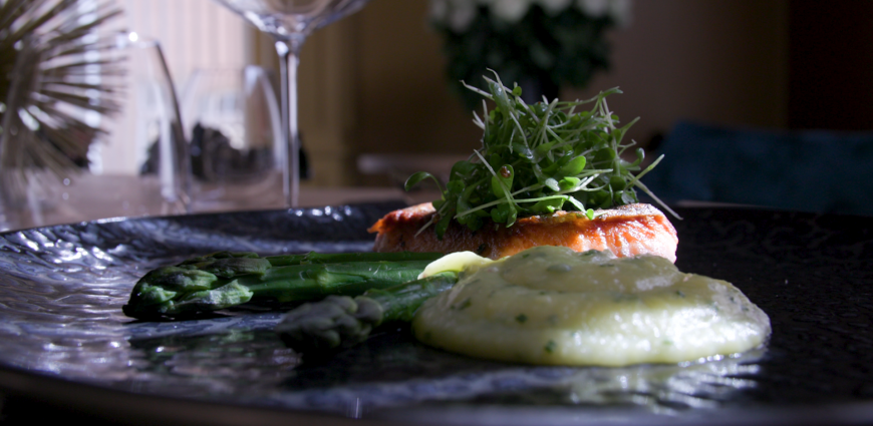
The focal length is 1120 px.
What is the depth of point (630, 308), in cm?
31.1
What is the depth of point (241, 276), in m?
0.356
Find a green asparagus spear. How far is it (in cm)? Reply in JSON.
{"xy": [267, 279], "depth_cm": 35.8}
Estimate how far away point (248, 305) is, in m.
0.361
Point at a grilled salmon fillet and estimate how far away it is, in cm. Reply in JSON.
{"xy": [533, 233], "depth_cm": 40.2}
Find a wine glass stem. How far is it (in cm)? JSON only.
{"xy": [290, 117], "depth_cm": 52.9}
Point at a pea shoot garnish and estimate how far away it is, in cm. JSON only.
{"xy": [540, 162], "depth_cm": 41.2}
